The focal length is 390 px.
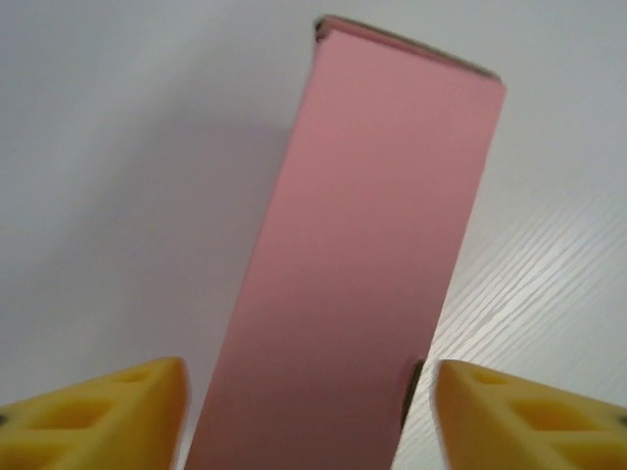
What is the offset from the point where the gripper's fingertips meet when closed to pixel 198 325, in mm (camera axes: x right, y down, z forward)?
(-53, 7, 84)

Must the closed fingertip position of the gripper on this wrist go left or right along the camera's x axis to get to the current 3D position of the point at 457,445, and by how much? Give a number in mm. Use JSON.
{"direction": "right", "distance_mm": 28}

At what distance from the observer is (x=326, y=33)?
78mm

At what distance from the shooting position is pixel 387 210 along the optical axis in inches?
3.15

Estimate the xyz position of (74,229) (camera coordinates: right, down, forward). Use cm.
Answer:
(-10.7, -0.2, 17.3)

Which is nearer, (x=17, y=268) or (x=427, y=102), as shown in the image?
(x=427, y=102)

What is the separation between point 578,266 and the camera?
194mm

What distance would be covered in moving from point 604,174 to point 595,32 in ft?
0.245

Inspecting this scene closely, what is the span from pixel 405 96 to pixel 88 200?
154 millimetres

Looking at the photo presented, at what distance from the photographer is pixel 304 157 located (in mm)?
77

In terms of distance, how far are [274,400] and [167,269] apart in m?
0.115

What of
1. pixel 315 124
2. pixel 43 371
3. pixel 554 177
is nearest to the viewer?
pixel 315 124

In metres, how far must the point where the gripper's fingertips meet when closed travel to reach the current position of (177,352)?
0.105

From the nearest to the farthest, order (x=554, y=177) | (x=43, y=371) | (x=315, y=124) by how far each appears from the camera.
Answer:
(x=315, y=124)
(x=43, y=371)
(x=554, y=177)

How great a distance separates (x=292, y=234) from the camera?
7.8cm

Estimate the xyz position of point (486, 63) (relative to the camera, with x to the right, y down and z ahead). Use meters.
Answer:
(0.090, -0.087, 0.193)

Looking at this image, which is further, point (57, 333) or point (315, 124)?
point (57, 333)

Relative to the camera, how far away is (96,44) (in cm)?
17.7

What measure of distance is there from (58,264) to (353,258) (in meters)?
0.154

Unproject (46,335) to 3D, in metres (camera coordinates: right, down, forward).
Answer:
(-0.118, 0.045, 0.171)

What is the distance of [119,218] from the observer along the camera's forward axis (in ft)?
0.574

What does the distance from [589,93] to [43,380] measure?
300mm

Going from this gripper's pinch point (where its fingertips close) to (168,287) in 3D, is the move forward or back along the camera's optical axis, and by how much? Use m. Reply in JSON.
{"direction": "forward", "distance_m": 0.083}

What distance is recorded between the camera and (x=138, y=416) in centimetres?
6.6

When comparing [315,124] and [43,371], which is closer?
[315,124]

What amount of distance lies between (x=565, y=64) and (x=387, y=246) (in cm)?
18.9

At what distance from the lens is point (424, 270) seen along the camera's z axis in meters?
0.081
